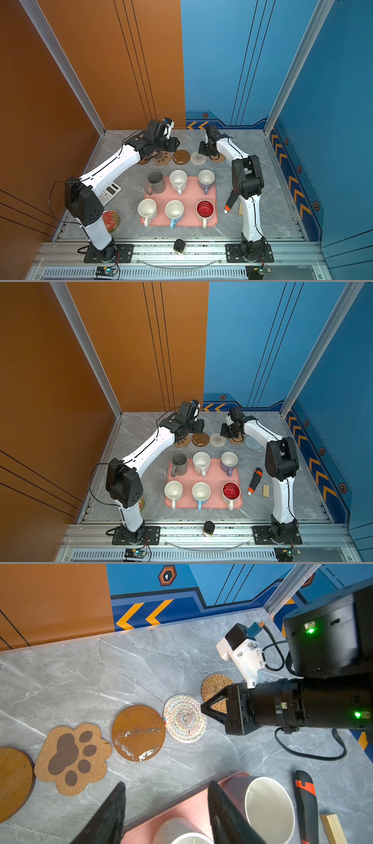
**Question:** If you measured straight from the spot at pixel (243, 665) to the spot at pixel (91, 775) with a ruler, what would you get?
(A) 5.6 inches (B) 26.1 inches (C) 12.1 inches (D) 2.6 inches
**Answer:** (C) 12.1 inches

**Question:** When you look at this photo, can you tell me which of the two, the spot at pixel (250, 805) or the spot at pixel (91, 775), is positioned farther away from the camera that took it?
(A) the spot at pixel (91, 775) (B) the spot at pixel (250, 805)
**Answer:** (B) the spot at pixel (250, 805)

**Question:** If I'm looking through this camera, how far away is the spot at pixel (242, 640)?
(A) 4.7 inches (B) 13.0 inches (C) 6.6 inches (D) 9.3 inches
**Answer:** (D) 9.3 inches

